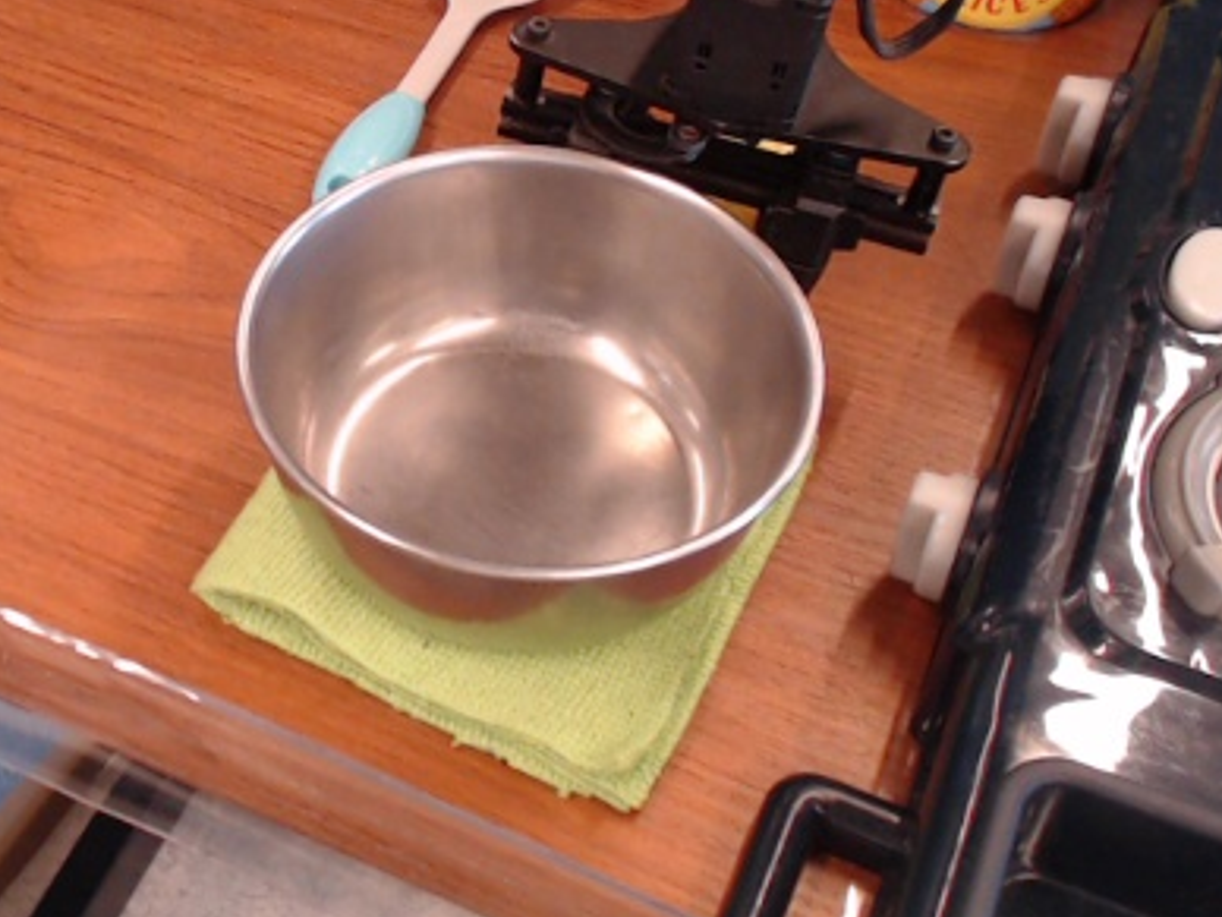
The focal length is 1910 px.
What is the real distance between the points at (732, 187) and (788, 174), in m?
0.013
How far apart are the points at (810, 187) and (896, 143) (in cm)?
2.3
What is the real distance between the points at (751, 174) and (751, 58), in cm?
3.6
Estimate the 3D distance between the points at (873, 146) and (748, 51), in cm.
3.7
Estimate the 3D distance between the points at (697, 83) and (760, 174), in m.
0.032
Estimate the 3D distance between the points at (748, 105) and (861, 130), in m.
0.027
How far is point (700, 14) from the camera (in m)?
0.405
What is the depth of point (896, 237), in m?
0.433
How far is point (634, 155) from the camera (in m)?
0.444
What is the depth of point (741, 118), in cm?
41.9
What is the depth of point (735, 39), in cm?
40.6
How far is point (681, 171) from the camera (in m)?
0.442
